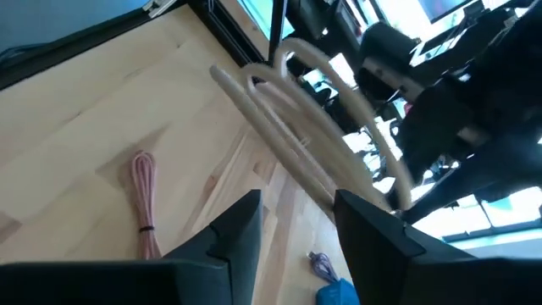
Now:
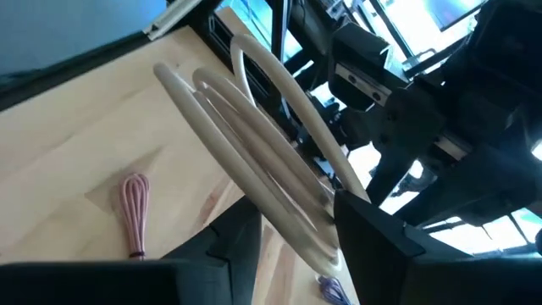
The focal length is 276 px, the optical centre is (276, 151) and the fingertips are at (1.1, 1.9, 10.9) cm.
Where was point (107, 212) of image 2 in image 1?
[117, 188]
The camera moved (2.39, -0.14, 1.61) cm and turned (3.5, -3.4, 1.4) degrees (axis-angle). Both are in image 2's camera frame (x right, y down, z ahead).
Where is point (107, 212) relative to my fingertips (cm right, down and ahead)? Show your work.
Match in image 1: (117, 188)
Lens distortion: small
Corrected for the turn = (117, 188) rotated by (-3.5, 3.4, -1.4) degrees = (138, 207)
Parallax in x = 138 − 107 = 31 px
Pixels from centre = 138 − 276 = -138 px
Depth = (focal length × move right − pixels from centre × move ahead) / parallax = (276 × 2.39 − (-138) × 1.61) / 31 = (659.64 − (-222.18)) / 31 = 881.82 / 31 = 28.4 cm
Right of the camera = (x − centre x) × depth / focal length = (107 − 276) × 28.4 / 276 = -17.4 cm
Down from the camera = (y − centre y) × depth / focal length = (212 − 151) × 28.4 / 276 = 6.3 cm
From the fingertips = (right, down, depth) − fingertips = (-17.4, 6.3, 28.4) − (1.1, 1.9, 10.9) = (-18.5, 4.4, 17.5) cm
If I closed now, would that point be between the fingertips? no
